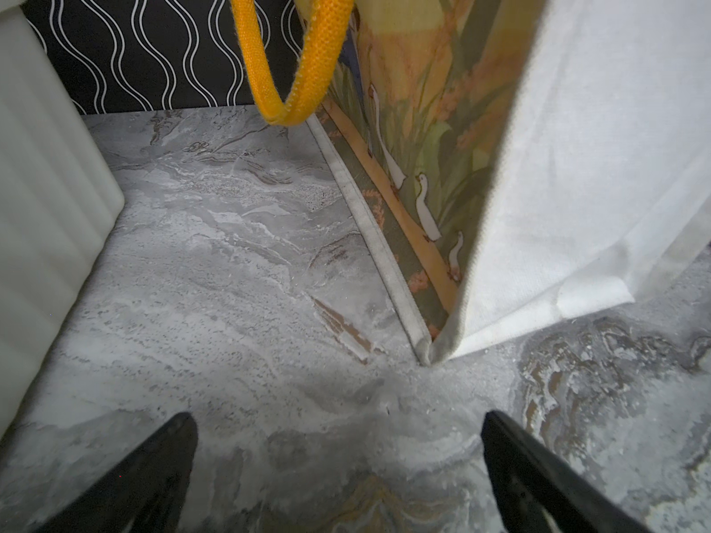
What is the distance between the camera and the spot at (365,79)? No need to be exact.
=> approximately 18 cm
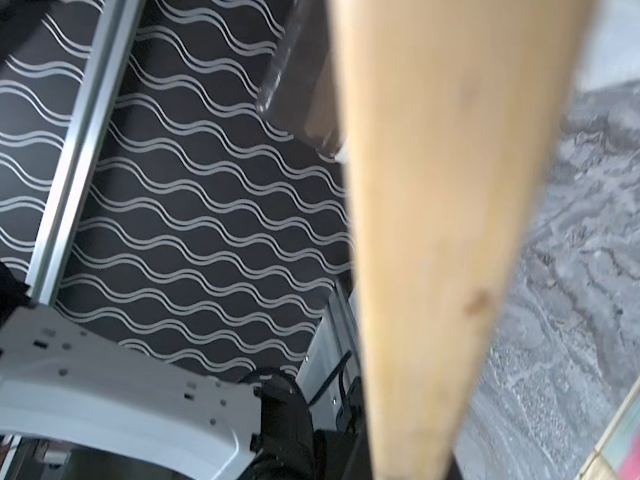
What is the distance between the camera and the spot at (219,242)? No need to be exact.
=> approximately 66 cm
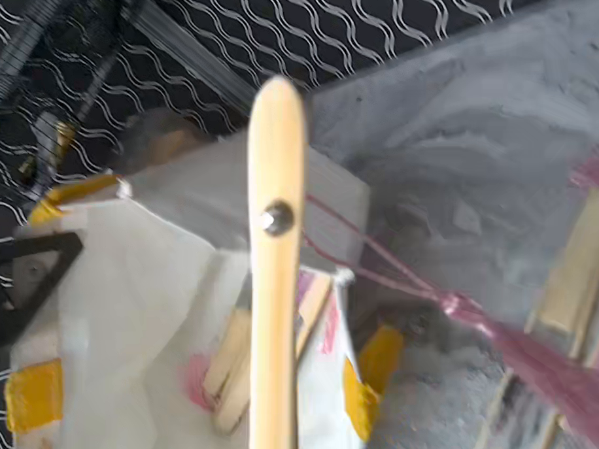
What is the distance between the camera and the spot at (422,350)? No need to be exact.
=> approximately 40 cm
